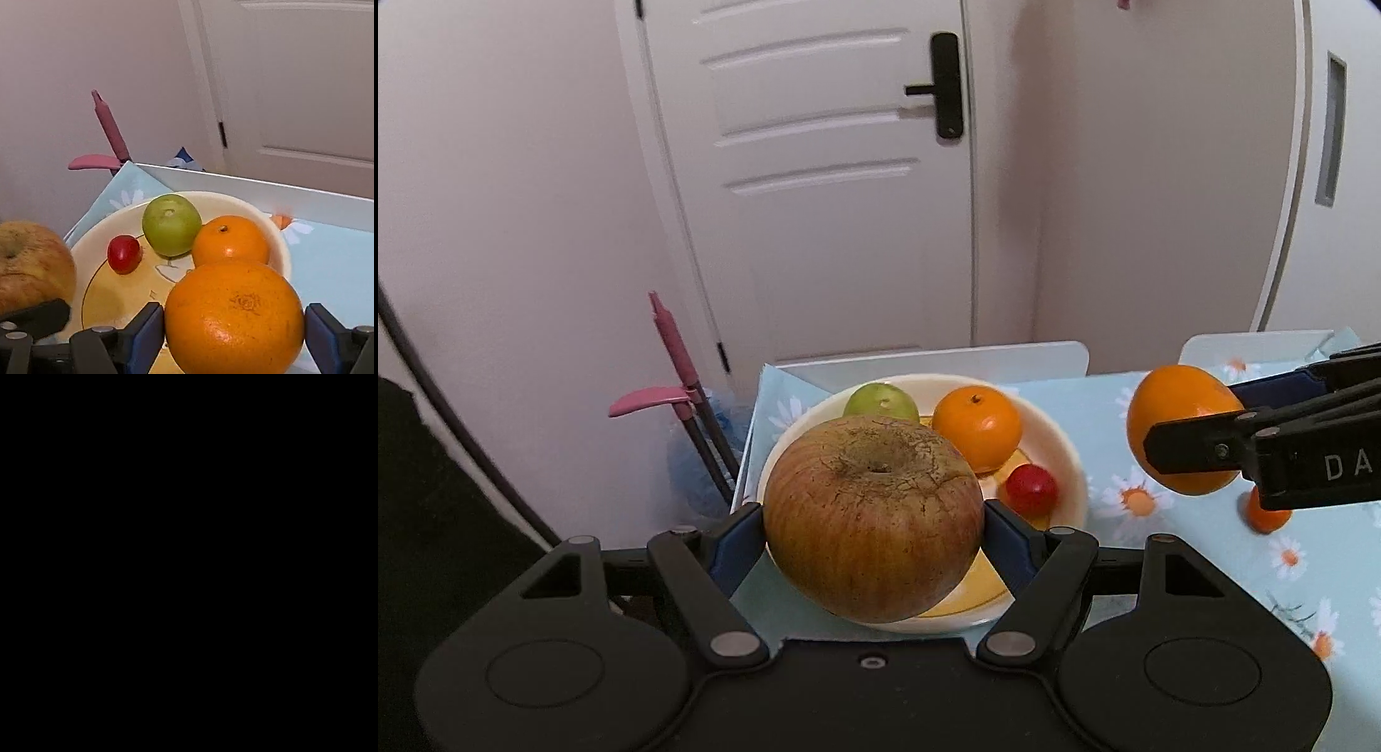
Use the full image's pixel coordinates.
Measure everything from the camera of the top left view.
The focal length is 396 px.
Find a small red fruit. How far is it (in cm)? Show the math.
Location: (124, 254)
Edge pixels: (124, 235), (124, 274)
Span in pixels = 274 - 235 = 39 px
True span ≈ 3.6 cm
Distance from the camera = focal length * true span / span in pixels = 396 * 3.6 / 39 = 36.6 cm
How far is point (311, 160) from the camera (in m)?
1.422
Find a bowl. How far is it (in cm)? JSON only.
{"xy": [279, 244], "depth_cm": 31.3}
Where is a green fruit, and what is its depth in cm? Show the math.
Location: (172, 225)
Edge pixels: (148, 241), (196, 209)
Span in pixels = sqrt((196 - 148)^2 + (241 - 209)^2) = 58 px
True span ≈ 5.1 cm
Distance from the camera = focal length * true span / span in pixels = 396 * 5.1 / 58 = 34.8 cm
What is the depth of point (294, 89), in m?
1.248
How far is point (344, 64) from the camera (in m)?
1.111
